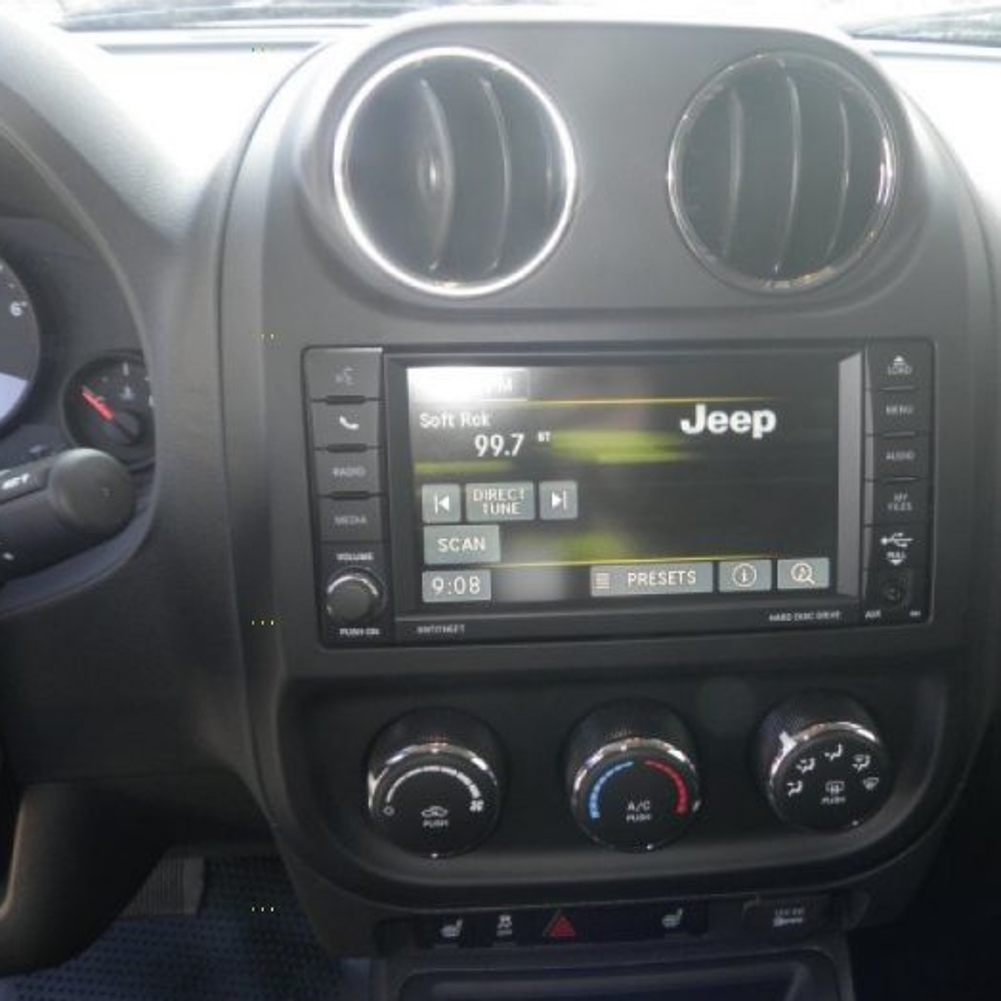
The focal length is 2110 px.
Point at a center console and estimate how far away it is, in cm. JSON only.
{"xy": [606, 493], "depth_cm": 72.9}
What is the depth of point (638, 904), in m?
0.81
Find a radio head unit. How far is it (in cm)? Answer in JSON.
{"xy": [640, 491], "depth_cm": 73.1}
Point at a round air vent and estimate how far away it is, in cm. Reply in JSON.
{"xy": [453, 172], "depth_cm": 70.1}
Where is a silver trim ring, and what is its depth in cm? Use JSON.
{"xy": [348, 191], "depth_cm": 70.7}
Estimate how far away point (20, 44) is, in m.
0.72
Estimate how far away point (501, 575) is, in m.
0.73
